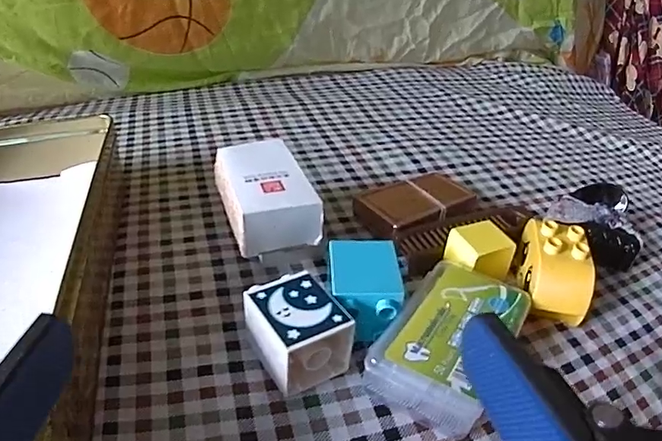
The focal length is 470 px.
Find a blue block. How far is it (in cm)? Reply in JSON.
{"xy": [366, 277], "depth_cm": 19.8}
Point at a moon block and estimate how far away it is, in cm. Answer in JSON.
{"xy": [297, 325], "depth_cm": 17.4}
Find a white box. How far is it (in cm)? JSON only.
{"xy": [269, 207], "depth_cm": 21.7}
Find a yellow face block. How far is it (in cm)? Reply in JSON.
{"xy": [558, 270], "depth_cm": 18.6}
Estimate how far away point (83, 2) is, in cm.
39.7
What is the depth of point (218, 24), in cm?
45.4
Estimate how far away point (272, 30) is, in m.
0.479
